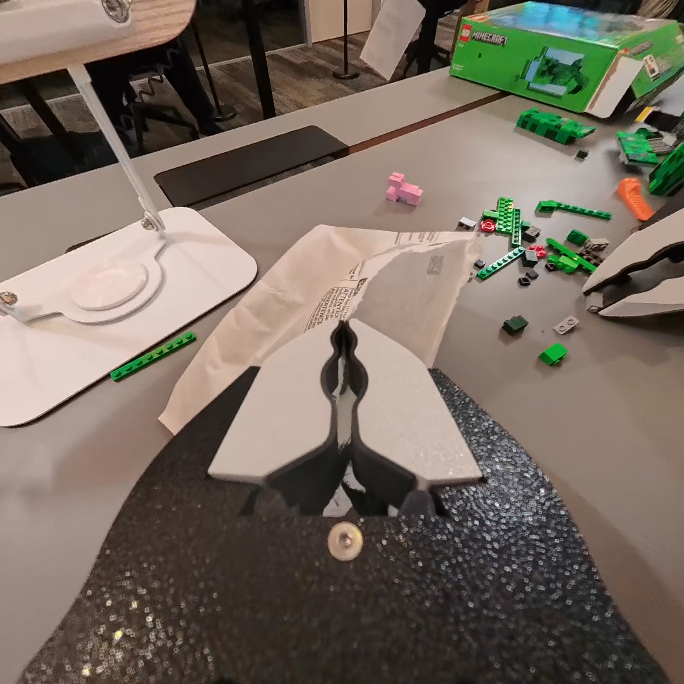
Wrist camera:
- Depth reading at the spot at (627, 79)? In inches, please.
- Approximately 15.6 inches.
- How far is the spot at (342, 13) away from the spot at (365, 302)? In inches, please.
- Close to 185.9 inches.
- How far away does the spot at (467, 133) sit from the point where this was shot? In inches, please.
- Its depth is about 17.1 inches.
